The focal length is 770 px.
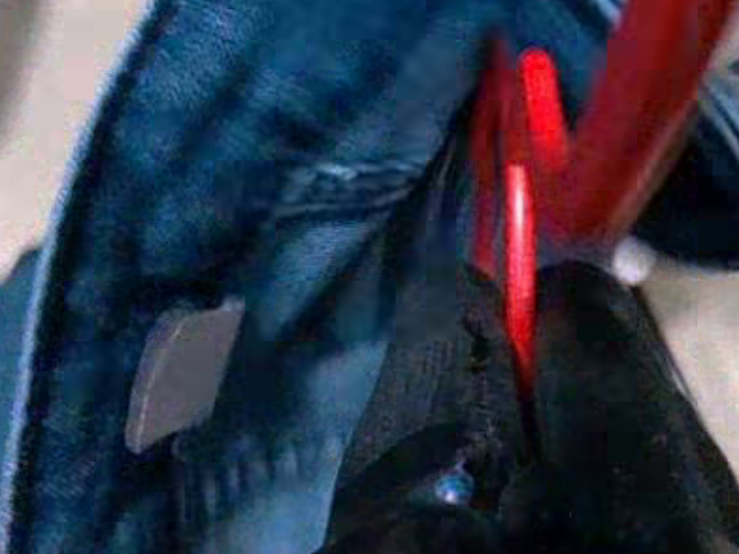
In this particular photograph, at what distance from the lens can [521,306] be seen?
3.00 inches

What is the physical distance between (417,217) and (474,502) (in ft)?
0.31

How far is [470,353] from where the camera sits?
70 millimetres

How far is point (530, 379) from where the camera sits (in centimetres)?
7.2

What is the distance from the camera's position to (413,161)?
0.447ft

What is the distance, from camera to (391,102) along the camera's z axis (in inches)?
4.97

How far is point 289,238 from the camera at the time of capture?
0.14m

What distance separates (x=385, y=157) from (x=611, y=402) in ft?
0.26

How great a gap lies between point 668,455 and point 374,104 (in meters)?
0.08

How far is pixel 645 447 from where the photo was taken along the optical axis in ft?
0.19

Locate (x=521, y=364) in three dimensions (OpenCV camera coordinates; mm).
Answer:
(15, 9, 73)

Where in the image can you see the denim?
[266,178]

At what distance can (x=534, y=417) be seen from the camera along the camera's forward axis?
0.07 m

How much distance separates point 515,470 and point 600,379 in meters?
0.01

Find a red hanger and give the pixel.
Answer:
[683,4]

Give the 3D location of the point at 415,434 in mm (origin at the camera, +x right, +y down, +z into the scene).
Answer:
(4, 13, 64)
